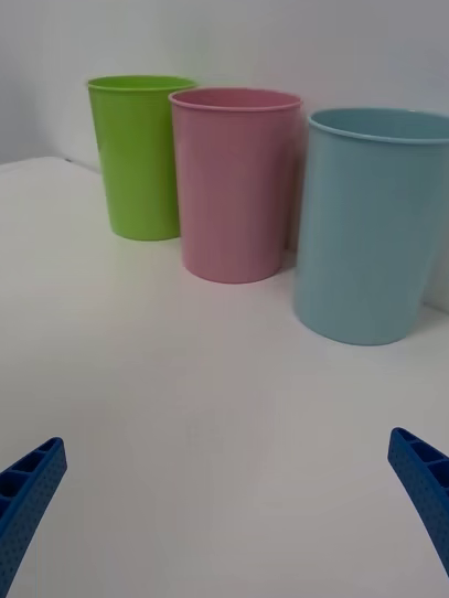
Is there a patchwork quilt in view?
No
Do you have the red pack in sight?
No
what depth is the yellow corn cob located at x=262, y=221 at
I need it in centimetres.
Not found
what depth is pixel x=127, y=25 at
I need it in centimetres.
Roughly 75.4cm
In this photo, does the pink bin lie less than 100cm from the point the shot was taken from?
Yes
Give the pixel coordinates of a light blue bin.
x=385, y=226
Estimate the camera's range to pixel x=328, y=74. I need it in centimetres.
Roughly 54.4cm
